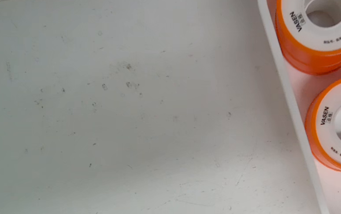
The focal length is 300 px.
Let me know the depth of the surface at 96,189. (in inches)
Approx. 11.1 inches

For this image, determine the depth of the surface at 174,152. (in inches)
Approx. 10.5 inches

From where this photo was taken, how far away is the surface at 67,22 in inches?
Approx. 12.3 inches

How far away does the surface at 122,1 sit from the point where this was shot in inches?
Approx. 11.8 inches

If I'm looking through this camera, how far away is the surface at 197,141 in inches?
Approx. 10.4 inches

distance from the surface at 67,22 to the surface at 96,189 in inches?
Approx. 5.5 inches

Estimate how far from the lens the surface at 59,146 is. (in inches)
Approx. 11.7 inches

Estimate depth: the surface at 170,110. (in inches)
Approx. 10.8 inches

